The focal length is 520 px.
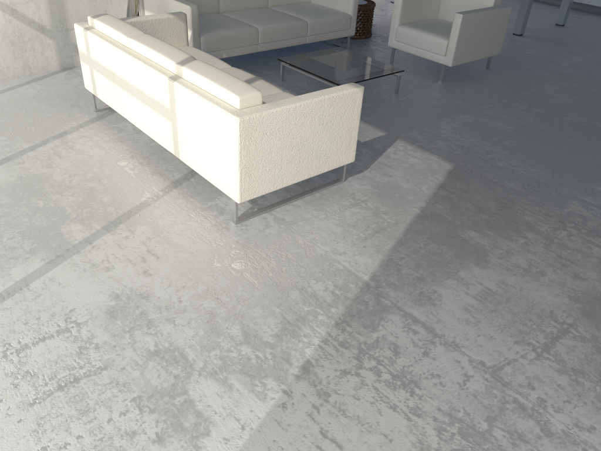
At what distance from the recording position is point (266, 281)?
228 centimetres

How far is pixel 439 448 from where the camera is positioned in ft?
5.44

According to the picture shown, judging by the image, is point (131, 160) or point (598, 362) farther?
point (131, 160)

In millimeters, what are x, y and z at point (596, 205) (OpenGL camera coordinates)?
(1712, 117, -3010)

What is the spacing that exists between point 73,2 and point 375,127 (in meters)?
2.66

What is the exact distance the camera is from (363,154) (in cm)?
339

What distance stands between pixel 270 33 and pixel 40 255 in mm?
3026

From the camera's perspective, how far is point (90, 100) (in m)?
3.87

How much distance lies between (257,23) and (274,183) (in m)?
2.53

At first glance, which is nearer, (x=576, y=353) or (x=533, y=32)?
(x=576, y=353)

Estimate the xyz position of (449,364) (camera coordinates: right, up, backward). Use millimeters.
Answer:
(560, -520, -1950)

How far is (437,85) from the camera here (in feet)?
15.2

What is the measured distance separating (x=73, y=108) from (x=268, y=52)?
2125mm

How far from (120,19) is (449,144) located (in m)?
2.41

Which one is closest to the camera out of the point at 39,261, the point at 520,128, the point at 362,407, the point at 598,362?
the point at 362,407

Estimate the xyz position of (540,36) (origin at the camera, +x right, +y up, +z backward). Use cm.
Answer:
(296, 233, -641)

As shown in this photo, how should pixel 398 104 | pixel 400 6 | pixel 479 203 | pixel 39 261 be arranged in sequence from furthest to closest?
pixel 400 6
pixel 398 104
pixel 479 203
pixel 39 261

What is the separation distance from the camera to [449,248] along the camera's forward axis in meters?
2.57

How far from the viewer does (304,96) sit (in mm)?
2529

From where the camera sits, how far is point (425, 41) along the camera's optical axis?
4656 millimetres

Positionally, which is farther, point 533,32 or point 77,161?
point 533,32

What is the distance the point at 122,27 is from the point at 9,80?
1.57 m

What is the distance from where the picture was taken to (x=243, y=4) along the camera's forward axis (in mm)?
4972
